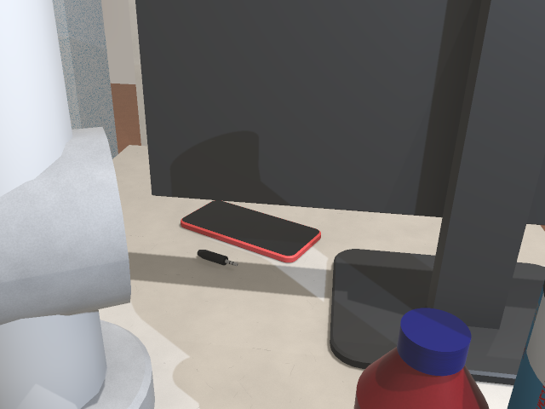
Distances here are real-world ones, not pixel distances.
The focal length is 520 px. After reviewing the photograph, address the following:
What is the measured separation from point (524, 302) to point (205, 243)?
12.48 inches

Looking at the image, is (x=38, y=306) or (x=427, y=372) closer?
(x=427, y=372)

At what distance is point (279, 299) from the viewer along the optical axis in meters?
0.48

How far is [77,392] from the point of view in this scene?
12.11 inches

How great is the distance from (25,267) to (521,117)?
31.9cm

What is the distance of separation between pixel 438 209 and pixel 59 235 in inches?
11.43

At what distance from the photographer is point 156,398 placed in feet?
1.20

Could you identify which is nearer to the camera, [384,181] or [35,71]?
[35,71]

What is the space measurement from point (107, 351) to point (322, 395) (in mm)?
154

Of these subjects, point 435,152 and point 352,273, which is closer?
point 435,152

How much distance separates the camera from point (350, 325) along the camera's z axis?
428 millimetres

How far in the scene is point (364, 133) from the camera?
40.1 cm

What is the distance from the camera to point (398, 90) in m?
0.38

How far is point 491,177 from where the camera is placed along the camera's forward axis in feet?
1.23

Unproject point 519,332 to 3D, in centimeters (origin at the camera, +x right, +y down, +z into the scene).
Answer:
(20.1, 10.5, 42.5)

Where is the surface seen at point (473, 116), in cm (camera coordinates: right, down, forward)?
(13.8, -6.1, 35.9)

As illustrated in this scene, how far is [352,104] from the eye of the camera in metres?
0.39

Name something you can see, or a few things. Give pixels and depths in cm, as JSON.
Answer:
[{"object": "plug", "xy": [215, 257], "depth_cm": 52.5}, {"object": "phone", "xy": [252, 230], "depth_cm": 57.8}]
